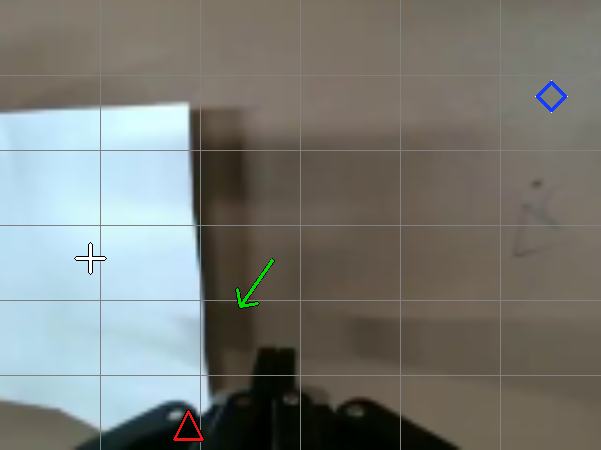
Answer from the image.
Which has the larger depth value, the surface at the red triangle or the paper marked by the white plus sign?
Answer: The paper marked by the white plus sign
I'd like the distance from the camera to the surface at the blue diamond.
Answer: About 141 millimeters
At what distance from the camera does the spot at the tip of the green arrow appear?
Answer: About 208 millimeters
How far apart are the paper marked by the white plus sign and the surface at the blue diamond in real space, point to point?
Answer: About 248 millimeters
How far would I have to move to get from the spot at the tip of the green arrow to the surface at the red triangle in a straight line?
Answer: About 108 millimeters
